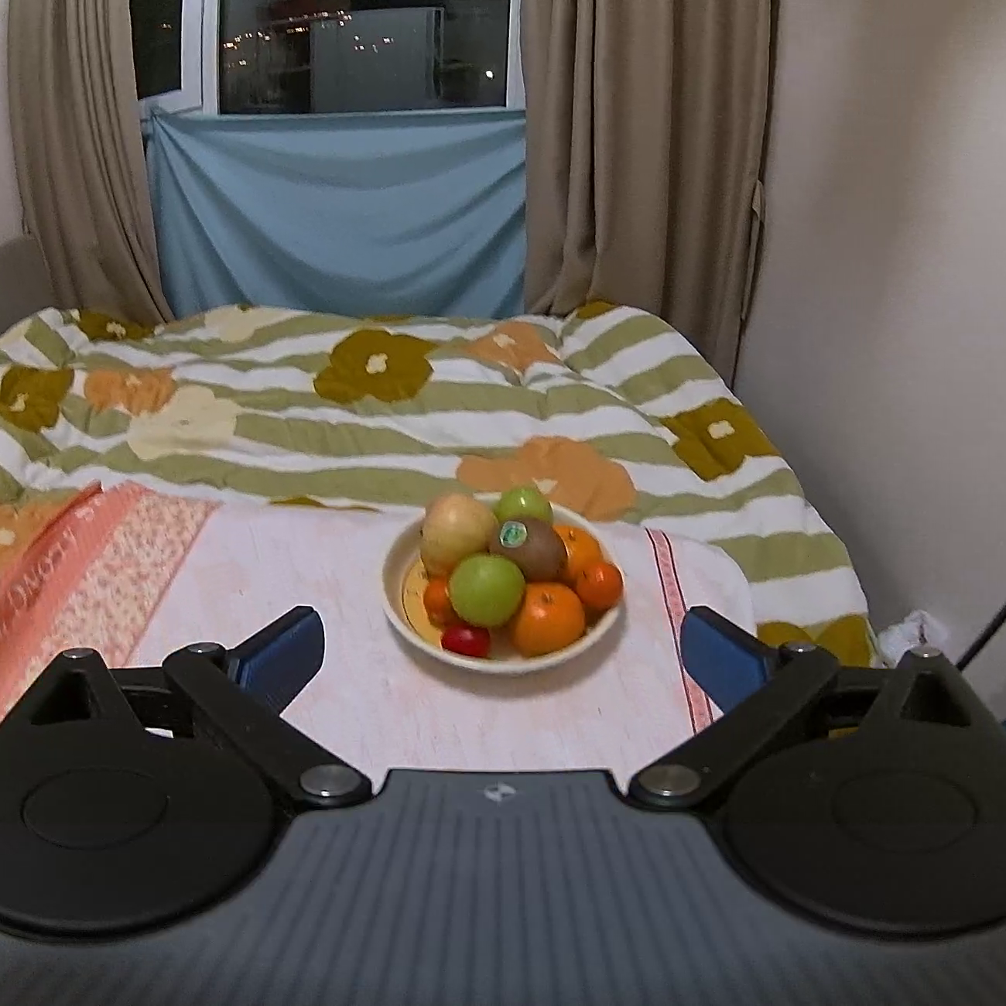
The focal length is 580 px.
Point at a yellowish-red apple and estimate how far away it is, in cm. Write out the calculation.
Position in the image: (456, 532)
Opposite edges: (421, 548), (490, 509)
Apparent size = √((490 − 421)² + (548 − 509)²) = 79 px
True size ≈ 6.5 cm
Depth = focal length × true size ÷ apparent size = 580 × 6.5 ÷ 79 = 47.7 cm
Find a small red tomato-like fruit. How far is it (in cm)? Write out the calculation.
Position in the image: (463, 638)
Opposite edges: (442, 635), (489, 646)
Apparent size = √((489 − 442)² + (646 − 635)²) = 48 px
True size ≈ 3.6 cm
Depth = focal length × true size ÷ apparent size = 580 × 3.6 ÷ 48 = 43.5 cm
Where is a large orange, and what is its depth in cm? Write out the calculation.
Position in the image: (549, 617)
Opposite edges: (512, 623), (584, 611)
Apparent size = √((584 − 512)² + (623 − 611)²) = 73 px
True size ≈ 5.4 cm
Depth = focal length × true size ÷ apparent size = 580 × 5.4 ÷ 73 = 42.9 cm
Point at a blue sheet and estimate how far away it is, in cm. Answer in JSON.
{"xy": [333, 208], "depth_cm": 150.4}
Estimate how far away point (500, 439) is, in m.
1.00
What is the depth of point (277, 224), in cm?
151.4
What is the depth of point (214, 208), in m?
1.47
